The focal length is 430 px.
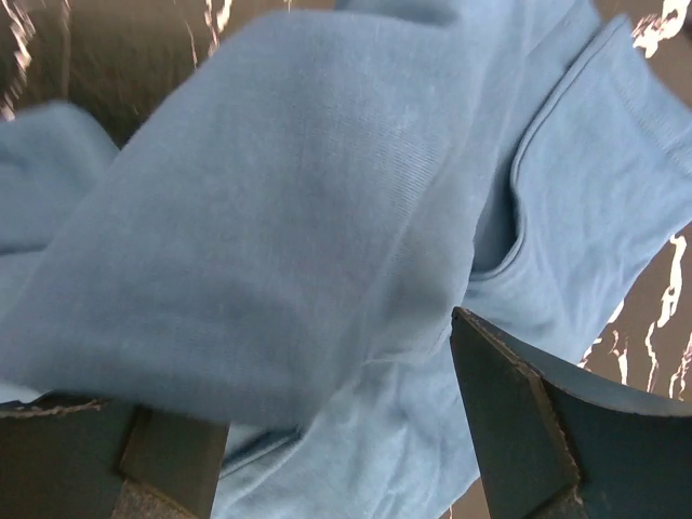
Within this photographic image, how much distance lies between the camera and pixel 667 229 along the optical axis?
0.229 metres

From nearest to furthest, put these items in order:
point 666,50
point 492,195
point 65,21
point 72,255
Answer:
1. point 72,255
2. point 65,21
3. point 492,195
4. point 666,50

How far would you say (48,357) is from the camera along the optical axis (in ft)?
0.293

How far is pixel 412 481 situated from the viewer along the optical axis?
19.6 centimetres

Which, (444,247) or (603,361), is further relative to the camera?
(603,361)

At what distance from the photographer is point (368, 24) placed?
122mm

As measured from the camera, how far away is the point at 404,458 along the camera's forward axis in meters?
0.194

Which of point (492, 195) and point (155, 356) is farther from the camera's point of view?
point (492, 195)

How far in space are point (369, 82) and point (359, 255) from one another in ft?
0.160

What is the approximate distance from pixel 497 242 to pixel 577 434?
0.132 m

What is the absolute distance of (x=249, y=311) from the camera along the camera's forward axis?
0.104 meters

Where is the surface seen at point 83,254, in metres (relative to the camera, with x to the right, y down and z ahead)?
(-0.063, -0.002, 0.099)

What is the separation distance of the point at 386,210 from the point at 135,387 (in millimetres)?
76

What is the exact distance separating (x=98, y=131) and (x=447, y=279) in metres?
0.124

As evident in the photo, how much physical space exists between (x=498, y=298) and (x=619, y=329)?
0.098m

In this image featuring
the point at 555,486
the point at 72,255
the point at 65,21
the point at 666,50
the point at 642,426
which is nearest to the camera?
the point at 642,426

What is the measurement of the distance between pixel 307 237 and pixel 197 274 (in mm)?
29

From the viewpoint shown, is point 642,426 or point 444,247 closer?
point 642,426

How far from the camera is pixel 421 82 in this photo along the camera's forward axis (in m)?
0.127

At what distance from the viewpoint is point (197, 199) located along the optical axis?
106mm

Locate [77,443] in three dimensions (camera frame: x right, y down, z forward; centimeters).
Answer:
(-3.8, 2.5, 5.9)

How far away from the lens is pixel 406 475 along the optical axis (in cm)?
19.5

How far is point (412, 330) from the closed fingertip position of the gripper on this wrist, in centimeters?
2.6

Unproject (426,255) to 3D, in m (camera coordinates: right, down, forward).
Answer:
(0.025, -0.003, 0.140)

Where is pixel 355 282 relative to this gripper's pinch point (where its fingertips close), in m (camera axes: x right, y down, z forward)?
(0.003, -0.014, -0.031)

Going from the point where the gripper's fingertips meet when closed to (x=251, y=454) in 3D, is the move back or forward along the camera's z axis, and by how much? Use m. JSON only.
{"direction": "forward", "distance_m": 0.020}

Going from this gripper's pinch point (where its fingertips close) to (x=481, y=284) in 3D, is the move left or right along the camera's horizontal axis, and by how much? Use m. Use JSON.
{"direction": "right", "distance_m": 0.058}
